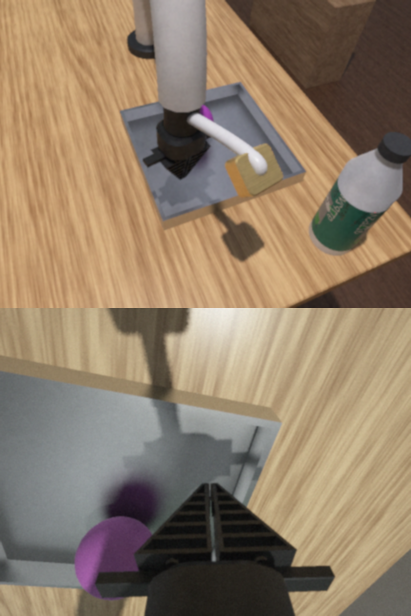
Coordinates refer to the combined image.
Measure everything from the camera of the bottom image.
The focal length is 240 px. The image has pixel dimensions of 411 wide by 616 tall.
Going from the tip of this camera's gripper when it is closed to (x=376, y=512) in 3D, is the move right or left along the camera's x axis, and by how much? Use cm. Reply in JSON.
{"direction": "right", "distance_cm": 17.5}

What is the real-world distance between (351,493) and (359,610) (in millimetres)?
467

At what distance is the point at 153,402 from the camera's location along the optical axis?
0.146m

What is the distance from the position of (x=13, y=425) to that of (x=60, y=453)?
0.035 metres

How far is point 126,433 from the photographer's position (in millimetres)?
182

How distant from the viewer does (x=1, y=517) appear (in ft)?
0.731

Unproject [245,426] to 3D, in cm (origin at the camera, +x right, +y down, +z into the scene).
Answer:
(3.0, -2.7, 18.4)

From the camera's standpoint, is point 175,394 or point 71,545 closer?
point 175,394

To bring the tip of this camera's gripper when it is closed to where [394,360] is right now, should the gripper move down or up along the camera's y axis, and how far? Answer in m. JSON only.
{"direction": "up", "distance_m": 0.088}

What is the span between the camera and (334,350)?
16.0 centimetres

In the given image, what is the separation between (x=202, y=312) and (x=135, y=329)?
0.137 ft

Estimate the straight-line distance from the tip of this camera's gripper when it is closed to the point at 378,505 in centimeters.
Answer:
19.8

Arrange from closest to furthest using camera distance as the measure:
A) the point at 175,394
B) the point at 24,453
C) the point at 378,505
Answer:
the point at 175,394 → the point at 24,453 → the point at 378,505

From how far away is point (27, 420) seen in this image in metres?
0.172

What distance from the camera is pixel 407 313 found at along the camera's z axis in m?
0.150

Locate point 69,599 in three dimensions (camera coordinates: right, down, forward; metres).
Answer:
(-0.176, 0.178, 0.312)

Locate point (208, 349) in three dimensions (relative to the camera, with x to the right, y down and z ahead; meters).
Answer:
(0.002, -0.073, 0.155)

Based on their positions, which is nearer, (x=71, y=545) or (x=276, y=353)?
(x=276, y=353)

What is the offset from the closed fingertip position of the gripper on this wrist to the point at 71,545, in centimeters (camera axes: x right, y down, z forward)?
(-14.2, 6.9, 9.7)

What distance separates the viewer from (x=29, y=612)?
12.78 inches

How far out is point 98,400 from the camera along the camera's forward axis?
0.548 ft

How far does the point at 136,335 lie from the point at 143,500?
0.134m

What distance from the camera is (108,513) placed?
0.745 ft

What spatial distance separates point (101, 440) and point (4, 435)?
0.227ft

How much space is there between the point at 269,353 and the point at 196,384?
0.052 meters

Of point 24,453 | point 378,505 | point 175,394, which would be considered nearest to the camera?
point 175,394
